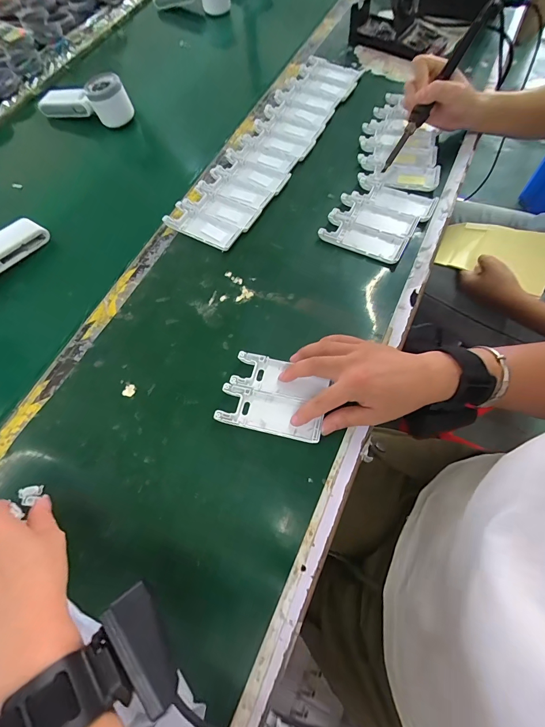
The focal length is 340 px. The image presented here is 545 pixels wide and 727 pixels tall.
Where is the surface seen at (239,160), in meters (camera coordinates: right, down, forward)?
(-0.049, -0.304, 0.511)

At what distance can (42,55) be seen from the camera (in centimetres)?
67.9

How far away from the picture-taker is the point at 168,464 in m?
0.324

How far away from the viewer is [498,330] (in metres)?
0.556

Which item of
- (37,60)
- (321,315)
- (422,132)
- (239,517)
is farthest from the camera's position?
(37,60)

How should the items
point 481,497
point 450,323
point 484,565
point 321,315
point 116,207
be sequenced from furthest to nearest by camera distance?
point 116,207
point 450,323
point 321,315
point 481,497
point 484,565

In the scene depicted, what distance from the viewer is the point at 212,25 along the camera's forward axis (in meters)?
0.792

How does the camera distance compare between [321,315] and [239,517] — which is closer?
[239,517]

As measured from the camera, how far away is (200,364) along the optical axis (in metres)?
0.380

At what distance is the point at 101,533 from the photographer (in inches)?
12.08

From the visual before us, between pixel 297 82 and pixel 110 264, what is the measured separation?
2.349 feet

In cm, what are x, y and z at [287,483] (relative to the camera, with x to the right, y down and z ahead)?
(1.4, 11.1, 31.8)

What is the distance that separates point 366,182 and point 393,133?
12.4cm

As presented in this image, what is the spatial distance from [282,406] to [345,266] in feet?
0.662

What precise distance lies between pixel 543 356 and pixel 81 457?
461 mm

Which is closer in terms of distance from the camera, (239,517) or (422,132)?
(239,517)

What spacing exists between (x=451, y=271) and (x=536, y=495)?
444 mm

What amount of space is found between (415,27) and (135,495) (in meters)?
0.819

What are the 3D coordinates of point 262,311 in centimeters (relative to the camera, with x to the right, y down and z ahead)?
(-1.2, -6.2, 40.4)

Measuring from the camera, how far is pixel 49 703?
0.578 feet

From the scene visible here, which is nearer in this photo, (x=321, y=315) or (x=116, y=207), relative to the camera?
(x=321, y=315)

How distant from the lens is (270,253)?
448 millimetres

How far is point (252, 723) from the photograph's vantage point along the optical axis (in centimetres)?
25.0
